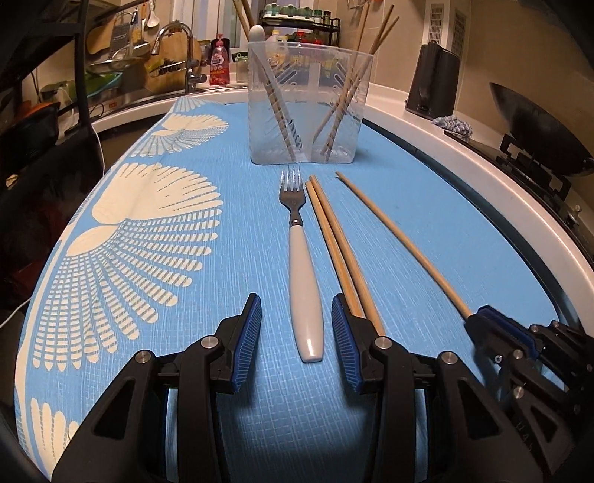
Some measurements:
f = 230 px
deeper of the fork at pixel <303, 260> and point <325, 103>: Point <325, 103>
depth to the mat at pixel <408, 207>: 22.4 cm
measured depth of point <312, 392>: 9.4 cm
